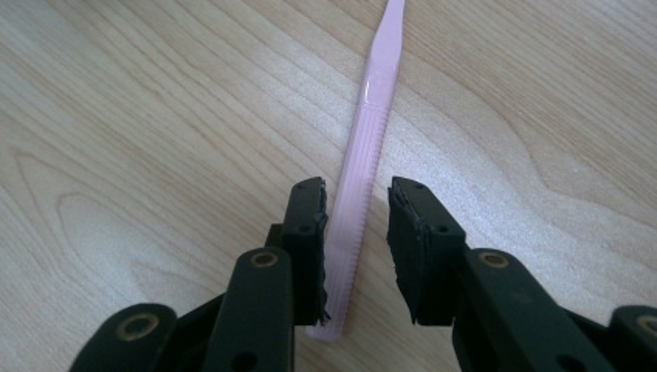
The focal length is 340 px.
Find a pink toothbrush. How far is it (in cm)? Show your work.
Location: (343, 244)
Edge pixels: (343, 166), (375, 173)
Size in pixels = sqrt((375 - 343)^2 + (173 - 166)^2) = 33 px
Physical size: about 1.2 cm
Distance from the camera = focal length * physical size / size in pixels = 340 * 1.2 / 33 = 12.4 cm
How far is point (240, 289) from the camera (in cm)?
6.1
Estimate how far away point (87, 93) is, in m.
0.143
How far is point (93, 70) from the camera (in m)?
0.144
